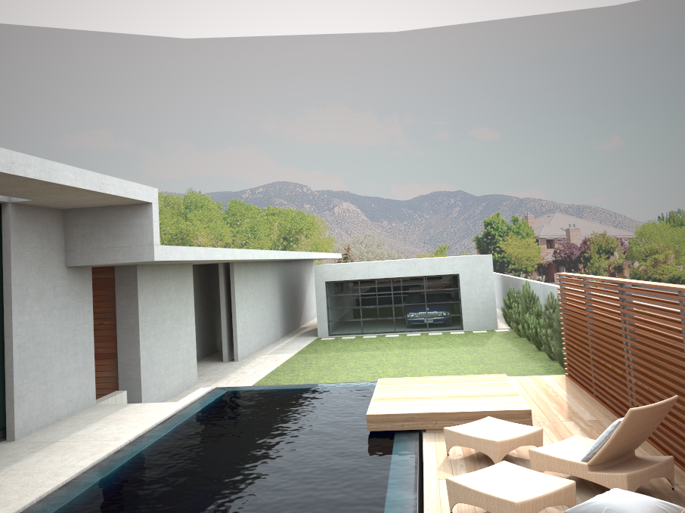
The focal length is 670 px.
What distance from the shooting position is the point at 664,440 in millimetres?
7146

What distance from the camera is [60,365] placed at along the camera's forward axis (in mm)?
10377

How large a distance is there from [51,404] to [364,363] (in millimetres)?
9733

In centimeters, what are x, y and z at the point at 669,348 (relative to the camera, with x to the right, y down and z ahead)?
(314, 88, 658)

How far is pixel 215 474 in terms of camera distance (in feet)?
23.8

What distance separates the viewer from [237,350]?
66.6ft

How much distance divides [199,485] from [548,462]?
134 inches

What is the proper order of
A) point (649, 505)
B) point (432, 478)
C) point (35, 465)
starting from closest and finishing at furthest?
point (649, 505)
point (432, 478)
point (35, 465)

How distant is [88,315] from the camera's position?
11301mm

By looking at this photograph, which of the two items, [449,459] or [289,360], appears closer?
[449,459]

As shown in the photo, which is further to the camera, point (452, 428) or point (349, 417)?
point (349, 417)

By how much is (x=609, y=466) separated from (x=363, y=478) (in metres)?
2.30

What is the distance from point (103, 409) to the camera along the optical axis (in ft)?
36.2

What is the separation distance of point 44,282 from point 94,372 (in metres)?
2.13

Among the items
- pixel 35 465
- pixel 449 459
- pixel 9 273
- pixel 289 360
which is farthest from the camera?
pixel 289 360

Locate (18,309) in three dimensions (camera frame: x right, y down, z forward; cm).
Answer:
(-454, 74, 934)

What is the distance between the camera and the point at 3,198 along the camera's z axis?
29.7 ft

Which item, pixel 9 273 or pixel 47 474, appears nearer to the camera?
pixel 47 474

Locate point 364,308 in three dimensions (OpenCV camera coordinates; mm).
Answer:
(854, 1998, 26018)

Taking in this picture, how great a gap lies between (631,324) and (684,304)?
5.78 ft

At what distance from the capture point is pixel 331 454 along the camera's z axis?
7.75 meters

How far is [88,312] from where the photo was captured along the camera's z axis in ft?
37.1

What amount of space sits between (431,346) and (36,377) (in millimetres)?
13748
